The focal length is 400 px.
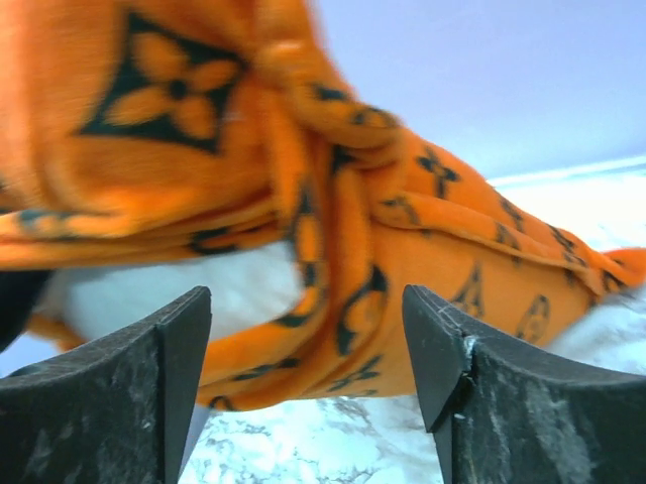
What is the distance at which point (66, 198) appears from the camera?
0.549ft

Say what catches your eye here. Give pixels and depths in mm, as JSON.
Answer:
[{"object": "pillowcase", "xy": [333, 282], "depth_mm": 228}]

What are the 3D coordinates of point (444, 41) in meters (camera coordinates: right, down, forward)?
(0.168, -0.283, 0.552)

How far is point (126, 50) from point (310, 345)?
0.183 meters

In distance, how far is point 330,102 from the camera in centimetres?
17.1

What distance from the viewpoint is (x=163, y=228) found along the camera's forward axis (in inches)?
7.64

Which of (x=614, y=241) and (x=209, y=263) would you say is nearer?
(x=209, y=263)

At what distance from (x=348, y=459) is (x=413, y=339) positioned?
514 millimetres

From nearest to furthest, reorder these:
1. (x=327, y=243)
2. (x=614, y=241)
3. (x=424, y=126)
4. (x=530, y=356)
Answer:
(x=530, y=356) < (x=327, y=243) < (x=614, y=241) < (x=424, y=126)

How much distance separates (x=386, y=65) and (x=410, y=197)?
422 mm

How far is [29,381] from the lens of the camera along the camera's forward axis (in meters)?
0.063

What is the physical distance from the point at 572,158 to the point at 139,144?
2.173 feet

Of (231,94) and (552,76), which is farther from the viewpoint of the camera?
(552,76)

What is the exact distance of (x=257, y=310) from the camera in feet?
0.761

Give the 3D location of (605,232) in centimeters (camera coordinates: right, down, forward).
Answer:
(38.4, -1.6, 53.8)

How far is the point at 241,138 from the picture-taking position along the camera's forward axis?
183 millimetres

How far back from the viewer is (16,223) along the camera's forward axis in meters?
0.179

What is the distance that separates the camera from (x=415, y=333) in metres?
0.130
